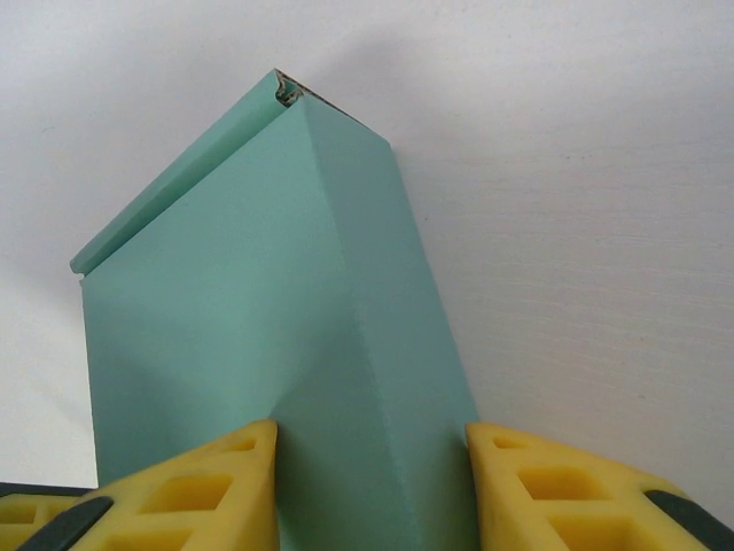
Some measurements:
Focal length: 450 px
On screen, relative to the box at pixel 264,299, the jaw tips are lower.
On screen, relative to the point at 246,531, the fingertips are higher.
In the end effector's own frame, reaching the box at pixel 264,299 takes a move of 23 millimetres left, 28 millimetres up and 12 millimetres forward.
